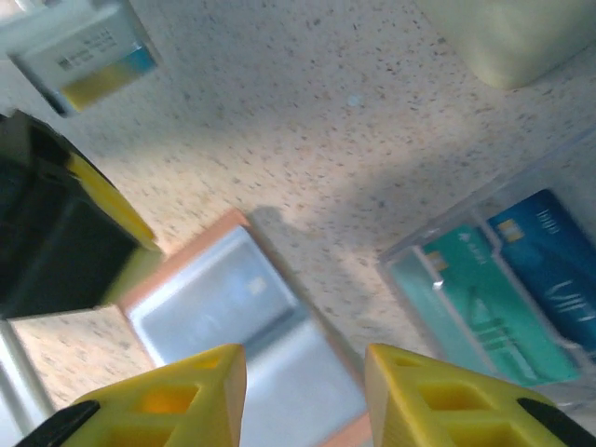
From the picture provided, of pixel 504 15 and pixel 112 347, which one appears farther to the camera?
pixel 112 347

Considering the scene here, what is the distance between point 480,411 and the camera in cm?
5.9

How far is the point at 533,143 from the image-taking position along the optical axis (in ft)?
0.741

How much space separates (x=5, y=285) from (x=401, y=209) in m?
0.203

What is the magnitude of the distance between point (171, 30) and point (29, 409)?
0.926 ft

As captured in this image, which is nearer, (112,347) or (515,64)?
(515,64)

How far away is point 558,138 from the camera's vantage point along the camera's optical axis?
0.224 metres

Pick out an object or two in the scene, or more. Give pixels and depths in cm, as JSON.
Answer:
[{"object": "cards", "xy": [485, 321], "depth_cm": 18.9}]

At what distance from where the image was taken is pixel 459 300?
194 millimetres

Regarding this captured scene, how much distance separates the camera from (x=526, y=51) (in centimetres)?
19.5

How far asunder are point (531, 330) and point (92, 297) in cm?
20.4

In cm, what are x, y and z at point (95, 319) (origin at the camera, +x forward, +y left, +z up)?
(24.6, 13.9, -6.3)

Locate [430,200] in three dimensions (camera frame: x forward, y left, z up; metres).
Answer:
(0.229, -0.083, 0.017)

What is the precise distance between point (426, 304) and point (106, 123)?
25.0 centimetres

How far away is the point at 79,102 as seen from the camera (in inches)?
5.03

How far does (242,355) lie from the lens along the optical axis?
0.088 metres

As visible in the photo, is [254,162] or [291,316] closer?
[291,316]

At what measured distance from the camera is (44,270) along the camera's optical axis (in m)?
0.139
